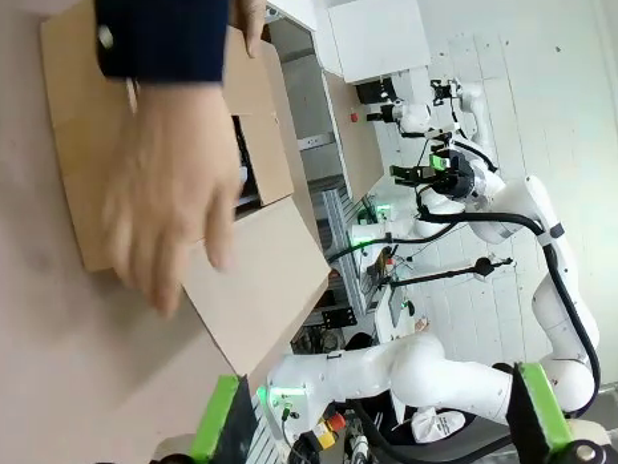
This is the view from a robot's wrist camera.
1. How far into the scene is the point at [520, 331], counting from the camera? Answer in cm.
The depth is 331.3 cm.
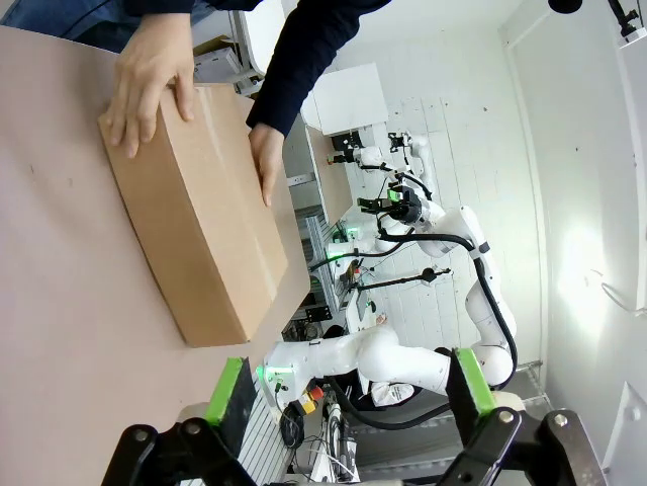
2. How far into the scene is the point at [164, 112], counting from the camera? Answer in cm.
The depth is 37.3 cm.
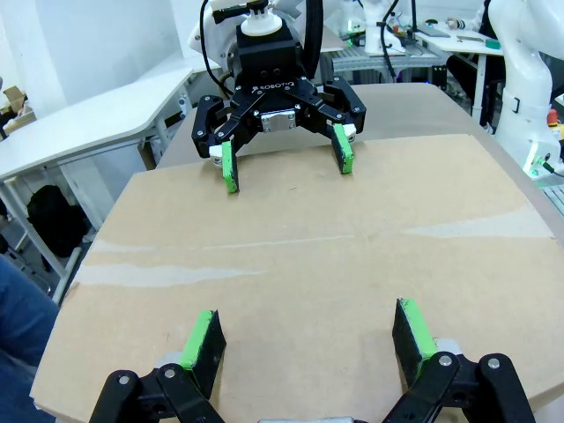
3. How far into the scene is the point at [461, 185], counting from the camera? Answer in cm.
The depth is 21.9 cm.
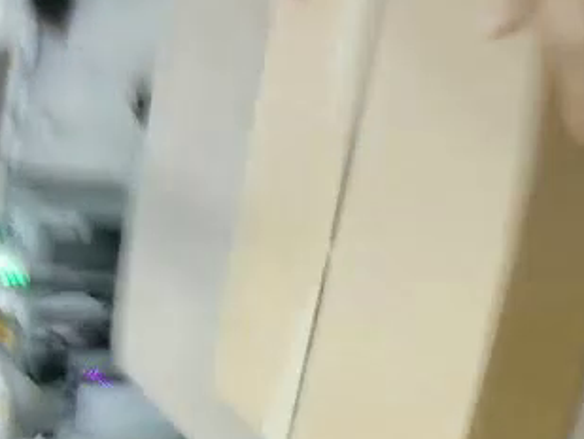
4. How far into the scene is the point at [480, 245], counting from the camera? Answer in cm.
The depth is 31.6 cm.
